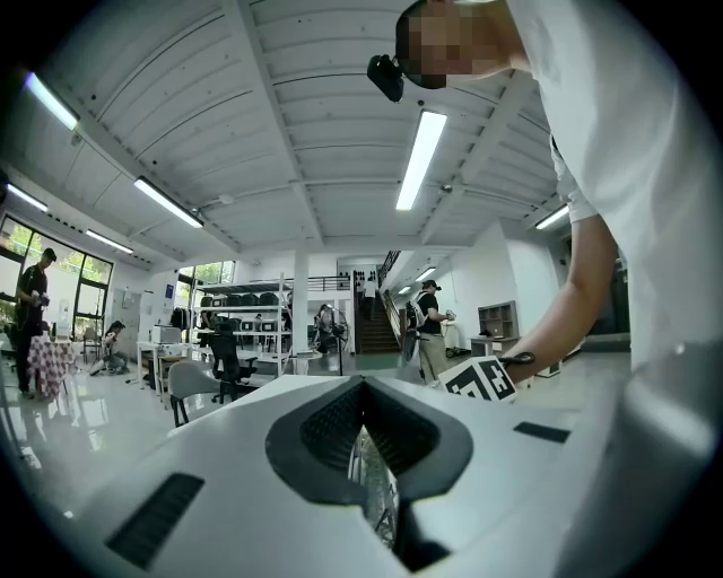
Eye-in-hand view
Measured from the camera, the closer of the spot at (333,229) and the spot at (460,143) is the spot at (460,143).
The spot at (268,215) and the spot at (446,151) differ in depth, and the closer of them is the spot at (446,151).
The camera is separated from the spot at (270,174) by 5.8 feet.
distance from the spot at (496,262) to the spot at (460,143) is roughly 7.5 feet
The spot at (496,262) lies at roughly 9.1 feet from the camera.
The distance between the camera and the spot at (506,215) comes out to 8.2 feet.
